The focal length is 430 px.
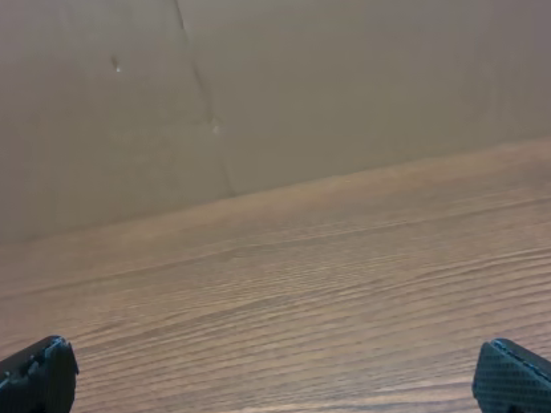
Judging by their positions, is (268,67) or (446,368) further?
(268,67)

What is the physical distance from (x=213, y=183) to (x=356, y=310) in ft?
1.098

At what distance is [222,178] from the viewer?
0.633 metres

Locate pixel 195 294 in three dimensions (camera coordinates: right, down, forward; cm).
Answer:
(-8.2, 9.1, 44.7)

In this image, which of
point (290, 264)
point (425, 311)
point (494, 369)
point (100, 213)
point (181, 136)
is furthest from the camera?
point (100, 213)

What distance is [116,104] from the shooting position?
58.4 centimetres

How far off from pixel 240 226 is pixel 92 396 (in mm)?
265

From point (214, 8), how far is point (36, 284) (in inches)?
16.31

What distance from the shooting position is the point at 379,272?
40.8 cm

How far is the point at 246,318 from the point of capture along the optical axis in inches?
15.57

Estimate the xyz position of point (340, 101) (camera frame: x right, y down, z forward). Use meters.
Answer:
(0.088, -0.141, 0.578)

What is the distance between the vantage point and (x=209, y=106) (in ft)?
1.917

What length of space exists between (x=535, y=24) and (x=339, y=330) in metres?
0.462

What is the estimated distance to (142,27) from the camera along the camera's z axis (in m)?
0.539

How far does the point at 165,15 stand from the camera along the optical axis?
532 mm

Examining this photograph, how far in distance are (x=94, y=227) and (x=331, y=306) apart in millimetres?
440

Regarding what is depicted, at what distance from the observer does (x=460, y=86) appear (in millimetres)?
566

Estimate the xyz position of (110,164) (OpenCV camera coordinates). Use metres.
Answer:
(-0.239, -0.062, 0.624)

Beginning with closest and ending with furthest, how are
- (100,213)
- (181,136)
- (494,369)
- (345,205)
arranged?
(494,369) → (345,205) → (181,136) → (100,213)

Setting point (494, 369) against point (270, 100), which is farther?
point (270, 100)

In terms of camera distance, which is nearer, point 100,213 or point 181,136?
point 181,136

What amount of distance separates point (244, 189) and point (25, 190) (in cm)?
33.3

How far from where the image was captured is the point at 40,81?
57.0cm
